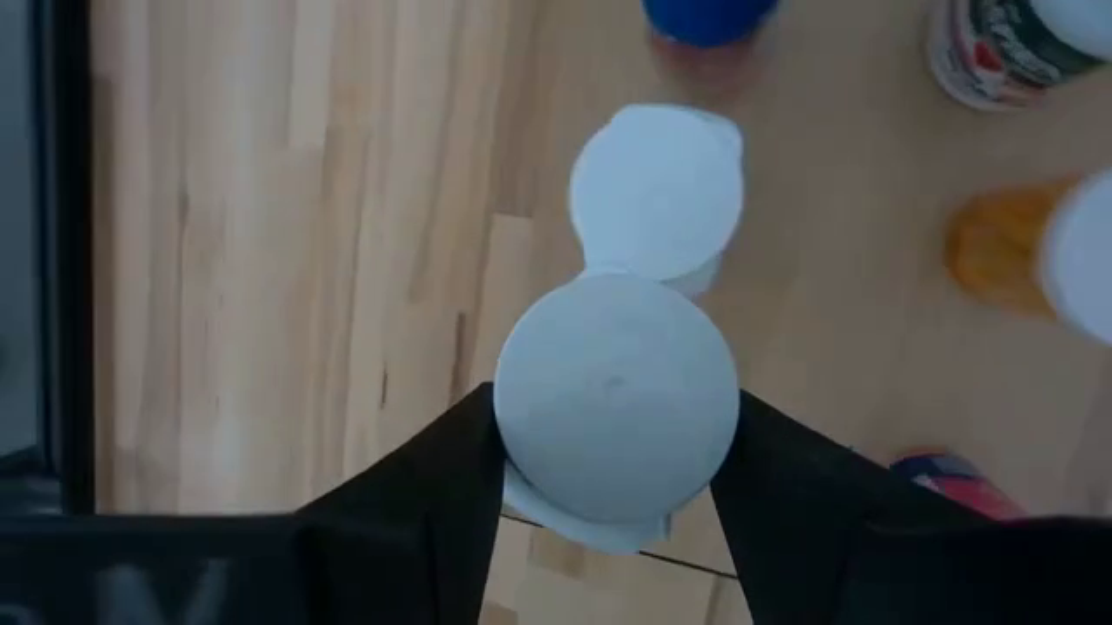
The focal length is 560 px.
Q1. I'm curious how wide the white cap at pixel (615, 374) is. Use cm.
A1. 3.9 centimetres

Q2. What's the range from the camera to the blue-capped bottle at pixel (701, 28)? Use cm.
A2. 13.4 centimetres

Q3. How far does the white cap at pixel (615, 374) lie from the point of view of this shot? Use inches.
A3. 3.5 inches

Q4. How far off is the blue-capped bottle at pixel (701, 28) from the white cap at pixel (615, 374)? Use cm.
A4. 9.3 centimetres

